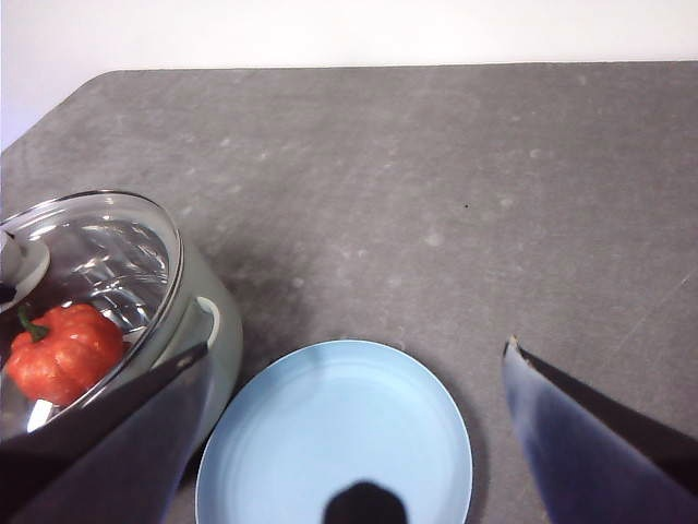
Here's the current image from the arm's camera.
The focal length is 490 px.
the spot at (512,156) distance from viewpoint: 0.56 meters
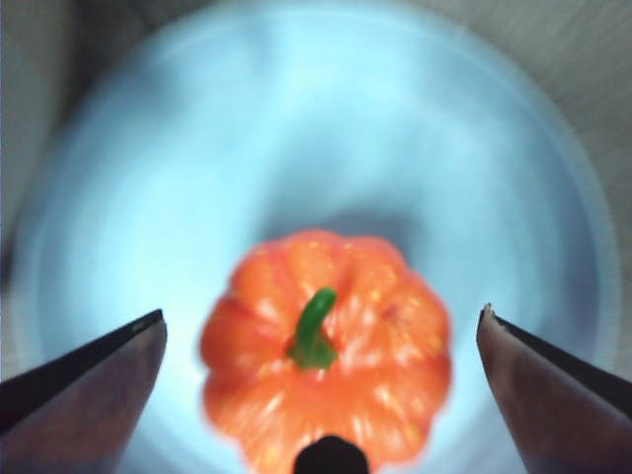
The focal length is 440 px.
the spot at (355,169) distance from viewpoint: 0.17 meters
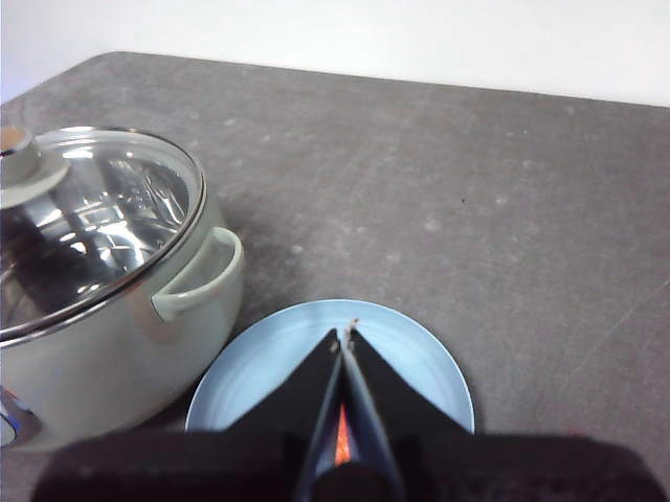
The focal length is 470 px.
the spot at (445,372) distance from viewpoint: 0.36 meters
